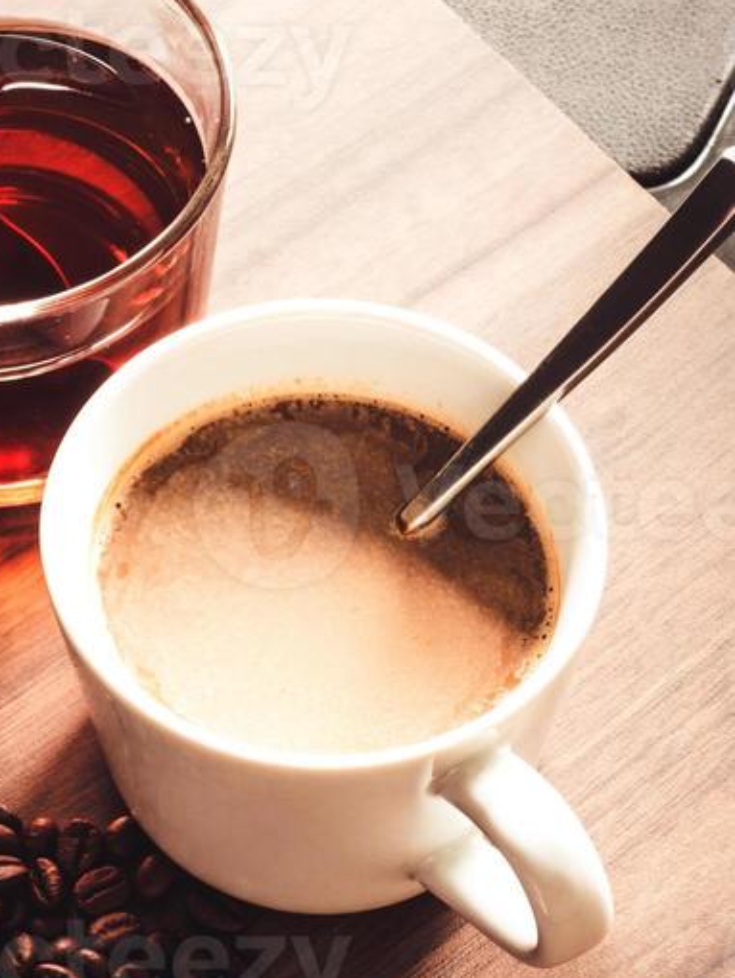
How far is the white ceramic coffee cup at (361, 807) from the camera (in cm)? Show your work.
Opposite edges: (324, 302), (324, 913)
Real size ≈ 9.8 cm
Apparent size = 913 − 302 = 611 px
Focal length ≈ 3140 px
Depth = focal length × real size ÷ apparent size = 3140 × 9.8 ÷ 611 = 50.4 cm
